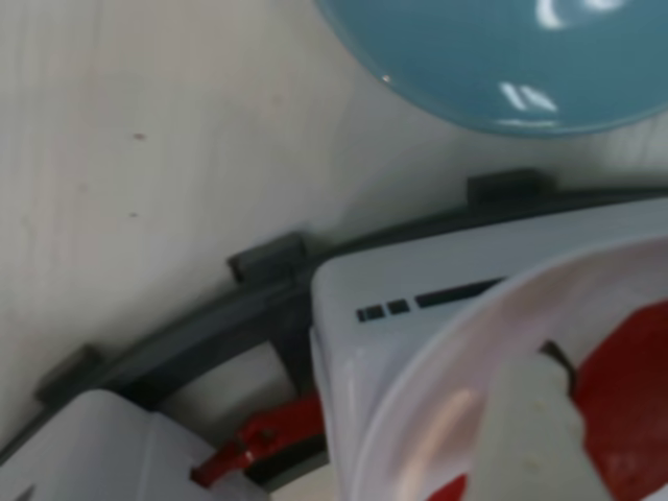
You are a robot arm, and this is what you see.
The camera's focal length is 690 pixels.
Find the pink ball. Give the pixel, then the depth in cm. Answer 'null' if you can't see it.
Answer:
null
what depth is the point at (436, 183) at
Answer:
21.8 cm or so.
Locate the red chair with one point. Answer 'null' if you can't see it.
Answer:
null
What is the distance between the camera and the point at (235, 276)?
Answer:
21.9 cm from the camera.
